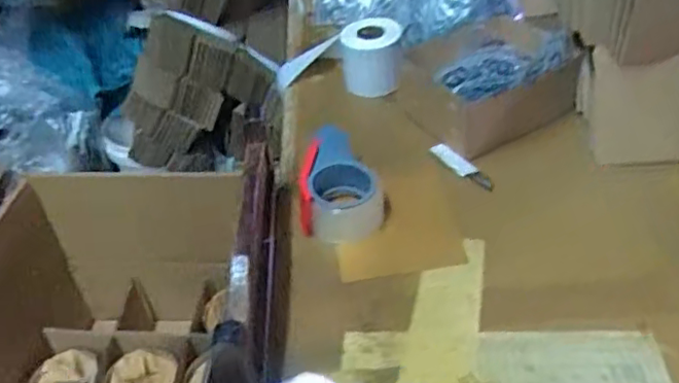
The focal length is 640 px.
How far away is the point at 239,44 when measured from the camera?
4.316 ft

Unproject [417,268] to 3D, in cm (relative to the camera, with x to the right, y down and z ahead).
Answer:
(8.5, 8.4, 69.8)

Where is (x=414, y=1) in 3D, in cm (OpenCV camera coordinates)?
(11.9, -30.3, 101.6)

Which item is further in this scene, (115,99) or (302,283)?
(115,99)

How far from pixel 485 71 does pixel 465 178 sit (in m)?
0.14

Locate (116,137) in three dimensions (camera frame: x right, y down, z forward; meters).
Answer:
(-0.567, -0.138, 1.619)

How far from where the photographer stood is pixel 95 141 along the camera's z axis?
64.40 inches

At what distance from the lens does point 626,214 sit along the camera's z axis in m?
0.72

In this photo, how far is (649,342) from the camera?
0.60 meters

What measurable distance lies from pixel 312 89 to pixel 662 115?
1.626ft

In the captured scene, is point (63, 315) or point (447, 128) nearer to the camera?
point (447, 128)

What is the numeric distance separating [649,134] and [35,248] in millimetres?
854

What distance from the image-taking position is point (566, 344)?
613 millimetres

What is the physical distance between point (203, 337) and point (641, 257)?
610 mm

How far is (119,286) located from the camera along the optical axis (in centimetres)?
111.8

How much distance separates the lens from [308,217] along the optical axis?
28.69 inches

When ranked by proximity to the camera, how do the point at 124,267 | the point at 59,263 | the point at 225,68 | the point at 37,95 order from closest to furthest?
the point at 59,263, the point at 124,267, the point at 225,68, the point at 37,95

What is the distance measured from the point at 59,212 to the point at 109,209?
9.0 centimetres

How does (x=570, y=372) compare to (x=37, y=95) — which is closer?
(x=570, y=372)

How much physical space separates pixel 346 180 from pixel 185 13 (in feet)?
2.43

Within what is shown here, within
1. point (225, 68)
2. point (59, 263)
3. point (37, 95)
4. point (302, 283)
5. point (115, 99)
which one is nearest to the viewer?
point (302, 283)

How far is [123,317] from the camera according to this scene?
1.16 m

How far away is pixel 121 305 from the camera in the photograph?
3.753 feet
